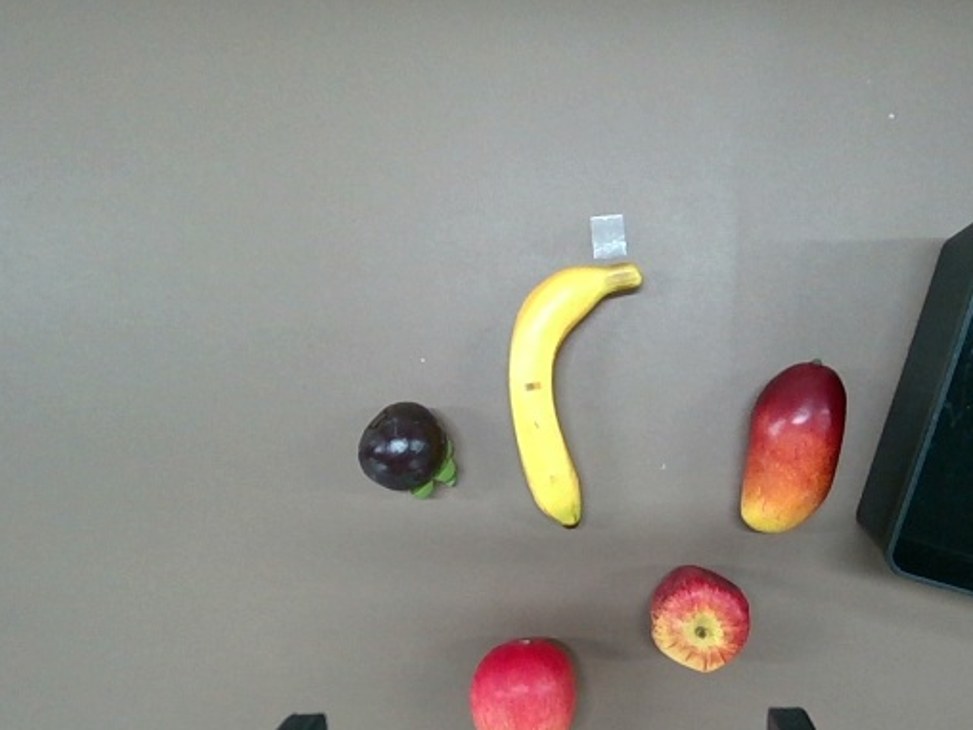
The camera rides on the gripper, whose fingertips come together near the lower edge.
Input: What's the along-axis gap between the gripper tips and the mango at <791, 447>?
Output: Something like 32.8 centimeters.
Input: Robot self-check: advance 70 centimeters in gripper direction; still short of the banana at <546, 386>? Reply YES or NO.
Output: NO
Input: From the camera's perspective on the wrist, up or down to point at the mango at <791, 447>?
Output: Up.
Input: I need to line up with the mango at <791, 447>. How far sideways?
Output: Close to 13.6 centimeters to the right.
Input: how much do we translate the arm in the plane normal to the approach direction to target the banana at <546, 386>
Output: 2.7 centimeters to the left and 7.3 centimeters up.
